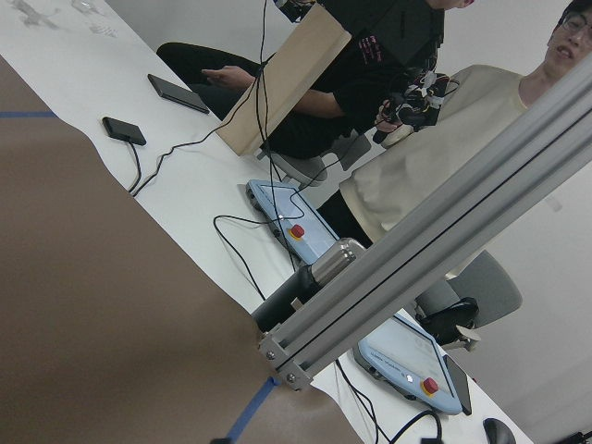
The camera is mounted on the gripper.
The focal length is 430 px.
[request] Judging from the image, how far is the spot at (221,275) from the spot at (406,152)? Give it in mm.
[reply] 795 mm
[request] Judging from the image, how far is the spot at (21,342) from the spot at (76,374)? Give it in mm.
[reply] 44 mm
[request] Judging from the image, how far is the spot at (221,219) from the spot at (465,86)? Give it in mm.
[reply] 850 mm
